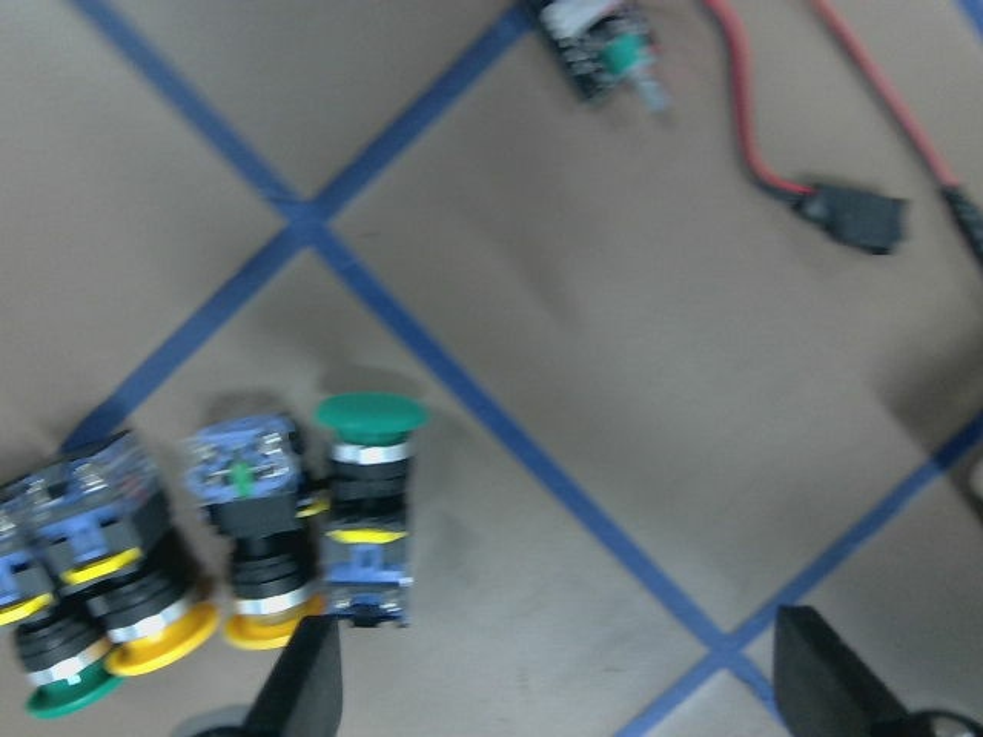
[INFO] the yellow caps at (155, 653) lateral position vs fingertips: 12.8 cm left.
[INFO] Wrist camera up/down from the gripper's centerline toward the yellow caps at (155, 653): Down.
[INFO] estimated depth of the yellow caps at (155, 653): 24.1 cm.
